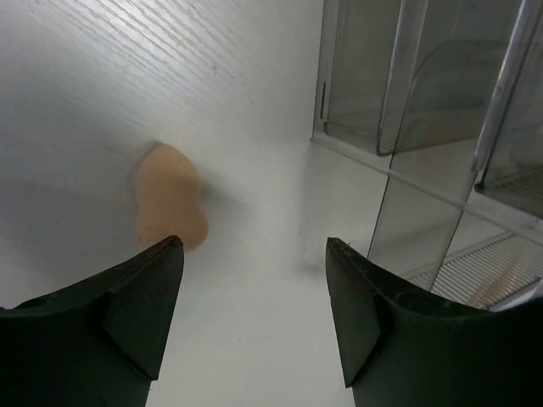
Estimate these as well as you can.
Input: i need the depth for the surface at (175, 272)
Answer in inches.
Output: Roughly 5.4 inches.
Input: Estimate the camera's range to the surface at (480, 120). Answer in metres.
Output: It's 0.127 metres away.
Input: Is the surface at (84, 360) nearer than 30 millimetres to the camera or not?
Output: no
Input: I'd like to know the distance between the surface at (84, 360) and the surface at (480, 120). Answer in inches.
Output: That's roughly 5.9 inches.
